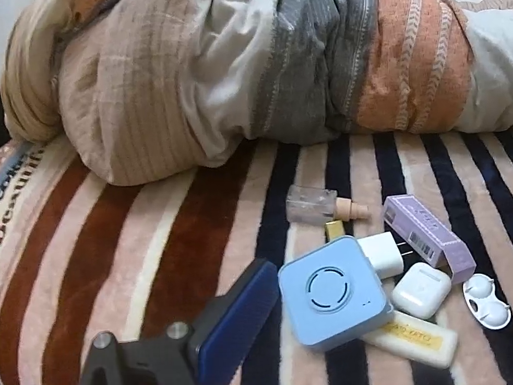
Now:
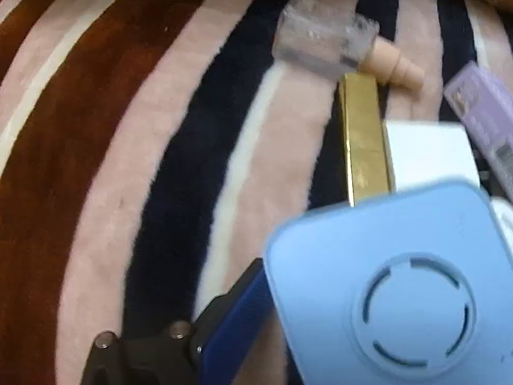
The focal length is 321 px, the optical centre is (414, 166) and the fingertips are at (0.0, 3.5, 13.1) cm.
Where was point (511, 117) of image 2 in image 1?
[412, 218]
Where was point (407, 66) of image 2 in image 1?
[357, 208]
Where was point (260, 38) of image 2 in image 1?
[278, 213]
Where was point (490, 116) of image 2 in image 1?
[402, 222]
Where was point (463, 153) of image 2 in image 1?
[391, 245]
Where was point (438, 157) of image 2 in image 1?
[377, 250]
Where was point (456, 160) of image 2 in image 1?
[387, 250]
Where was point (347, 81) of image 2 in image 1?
[327, 226]
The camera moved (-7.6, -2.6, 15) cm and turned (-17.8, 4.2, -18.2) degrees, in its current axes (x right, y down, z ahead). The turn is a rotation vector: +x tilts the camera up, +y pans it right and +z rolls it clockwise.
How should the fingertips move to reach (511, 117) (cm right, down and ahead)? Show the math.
Same point in image 1: (412, 218)
Lens distortion: small
Without the rotation = (412, 218) rotated by (17.8, -4.2, 18.2) degrees = (388, 112)
Parallax in x = 388 - 511 = -123 px
Pixels from centre = 388 - 414 = -26 px
Depth = (focal length × move right - pixels from centre × move ahead) / parallax = (321 × (-7.6) - (-26) × 15) / (-123) = (-2439.6 - (-390)) / (-123) = -2049.6 / (-123) = 16.7 cm
Right of the camera ≈ 5.3 cm
Down from the camera ≈ -2.7 cm
From the fingertips = (right, down, depth) - fingertips = (5.3, -2.7, 16.7) - (0.0, 3.5, 13.1) = (5.3, -6.2, 3.6) cm
Would the fingertips close on that exact spot? no
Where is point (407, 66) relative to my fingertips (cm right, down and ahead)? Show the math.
Same point in image 1: (357, 208)
Lens distortion: small
Without the rotation = (357, 208) rotated by (17.8, -4.2, 18.2) degrees = (337, 84)
Parallax in x = 337 - 407 = -70 px
Pixels from centre = 337 - 414 = -77 px
Depth = (focal length × move right - pixels from centre × move ahead) / parallax = (321 × (-7.6) - (-77) × 15) / (-70) = (-2439.6 - (-1155)) / (-70) = -1284.6 / (-70) = 18.4 cm
Right of the camera ≈ -0.4 cm
Down from the camera ≈ -5.9 cm
From the fingertips = (right, down, depth) - fingertips = (-0.4, -5.9, 18.4) - (0.0, 3.5, 13.1) = (-0.4, -9.4, 5.3) cm
Would the fingertips close on that exact spot? no
